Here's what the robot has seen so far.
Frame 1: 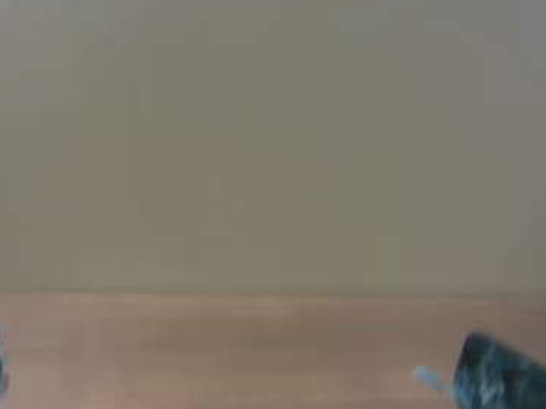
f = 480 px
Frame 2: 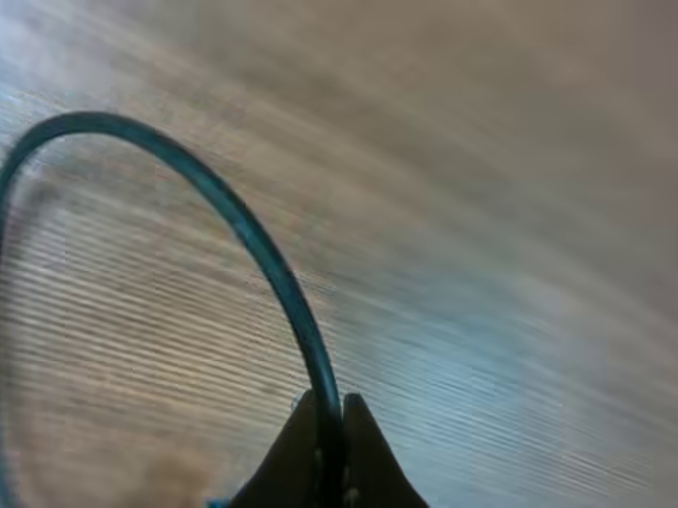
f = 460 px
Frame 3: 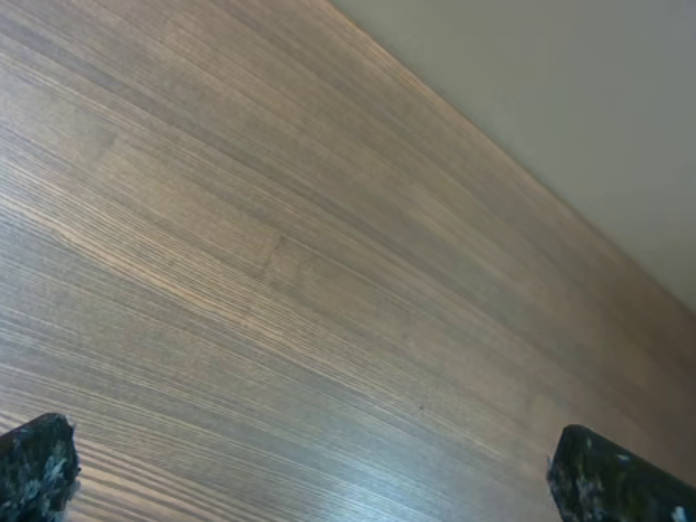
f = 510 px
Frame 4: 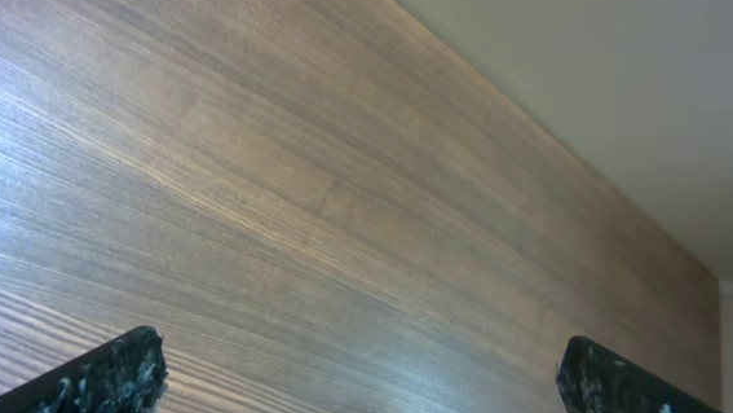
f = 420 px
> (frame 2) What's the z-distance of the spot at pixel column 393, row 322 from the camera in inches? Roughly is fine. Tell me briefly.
Maybe 6 inches.
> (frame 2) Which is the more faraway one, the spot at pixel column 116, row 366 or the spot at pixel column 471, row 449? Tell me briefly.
It's the spot at pixel column 471, row 449.
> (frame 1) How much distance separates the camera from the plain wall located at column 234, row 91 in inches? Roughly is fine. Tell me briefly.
21 inches or so.
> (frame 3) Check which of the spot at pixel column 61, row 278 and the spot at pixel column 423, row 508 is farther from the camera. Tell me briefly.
My answer is the spot at pixel column 423, row 508.
